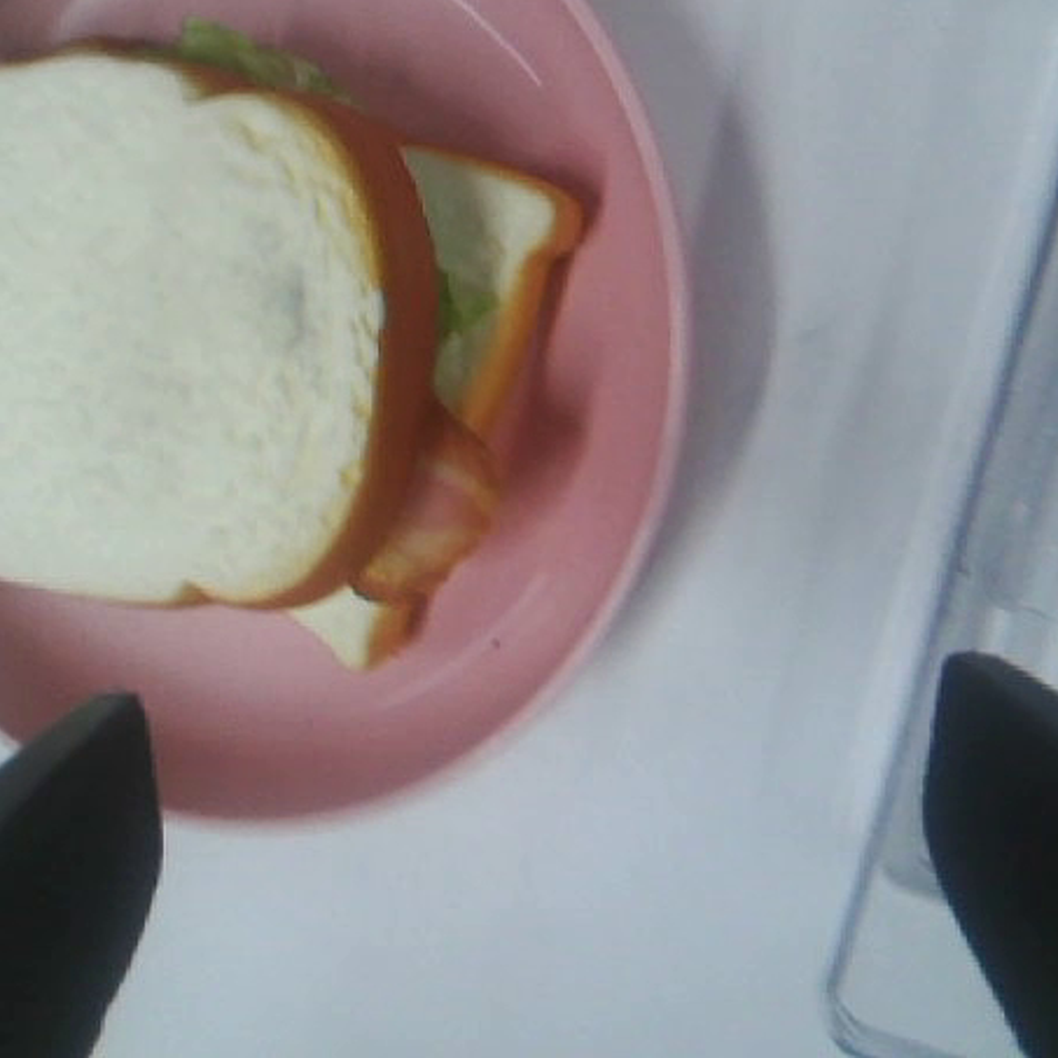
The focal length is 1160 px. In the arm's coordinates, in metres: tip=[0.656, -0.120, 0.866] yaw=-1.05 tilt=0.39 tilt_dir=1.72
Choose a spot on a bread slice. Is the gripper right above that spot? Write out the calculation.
Bread slice: pixel (127, 344)
Spot straight below the gripper: (732, 478)
Error right in the picture: about -0.100 m
Error up in the picture: about 0.030 m
Picture right, in the arm's axes = (cos(yaw), sin(yaw)) = (cos(-1.05), sin(-1.05)) = (0.498, -0.867)
Picture up, in the arm's axes = (-sin(yaw), cos(yaw)) = (0.867, 0.498)
Move = error right * picture right + error up * picture up = -0.100 * (0.498, -0.867) + 0.030 * (0.867, 0.498) = (-0.024, 0.102) m
Goal = tip + move = (0.656, -0.120) + (-0.024, 0.102) = (0.632, -0.018) m
Length of the move = sqrt((-0.024)^2 + 0.102^2) = 0.105 m
Lined up (within 0.02 m)? 0.105 >= 0.02, so no
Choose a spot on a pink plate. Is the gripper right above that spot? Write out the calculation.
Pink plate: pixel (463, 40)
Spot straight below the gripper: (732, 478)
Error right in the picture: about -0.056 m
Error up in the picture: about 0.086 m
Picture right, in the arm's axes = (cos(yaw), sin(yaw)) = (cos(-1.05), sin(-1.05)) = (0.498, -0.867)
Picture up, in the arm's axes = (-sin(yaw), cos(yaw)) = (0.867, 0.498)
Move = error right * picture right + error up * picture up = -0.056 * (0.498, -0.867) + 0.086 * (0.867, 0.498) = (0.047, 0.091) m
Goal = tip + move = (0.656, -0.120) + (0.047, 0.091) = (0.703, -0.029) m
Length of the move = sqrt(0.047^2 + 0.091^2) = 0.102 m
Lined up (within 0.02 m)? 0.102 >= 0.02, so no
